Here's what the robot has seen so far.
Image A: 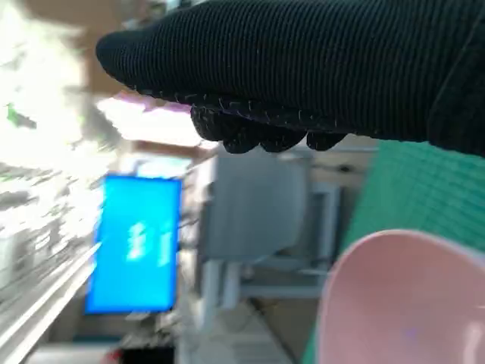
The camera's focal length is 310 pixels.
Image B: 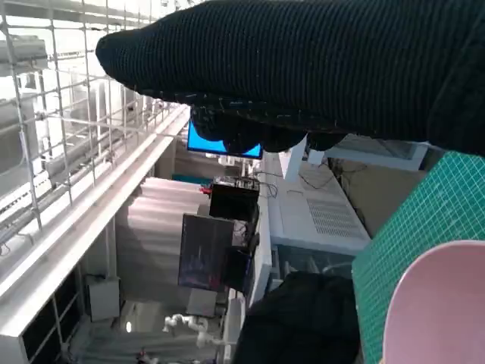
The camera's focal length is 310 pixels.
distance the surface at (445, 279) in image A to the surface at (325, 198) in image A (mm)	1236
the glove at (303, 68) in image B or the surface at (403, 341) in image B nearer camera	glove at (303, 68) in image B
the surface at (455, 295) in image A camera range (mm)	187
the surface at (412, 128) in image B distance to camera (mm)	60
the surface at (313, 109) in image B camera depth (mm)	67
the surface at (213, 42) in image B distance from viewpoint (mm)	69
